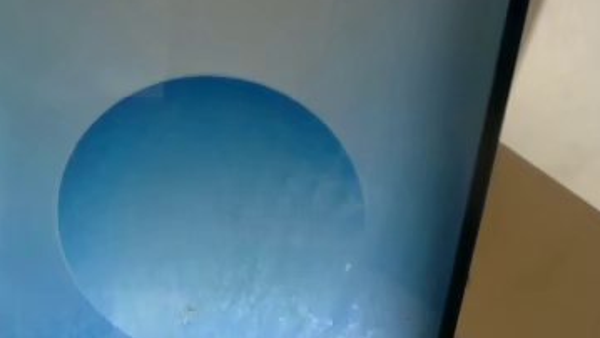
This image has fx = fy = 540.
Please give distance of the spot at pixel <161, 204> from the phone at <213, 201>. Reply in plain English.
The distance is about 0.7 cm.

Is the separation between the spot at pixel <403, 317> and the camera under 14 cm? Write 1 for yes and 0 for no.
1

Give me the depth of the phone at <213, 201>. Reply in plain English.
About 7.7 cm from the camera.

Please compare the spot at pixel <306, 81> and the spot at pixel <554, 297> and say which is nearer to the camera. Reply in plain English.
the spot at pixel <306, 81>

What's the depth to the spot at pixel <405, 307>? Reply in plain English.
That's 8.4 cm.

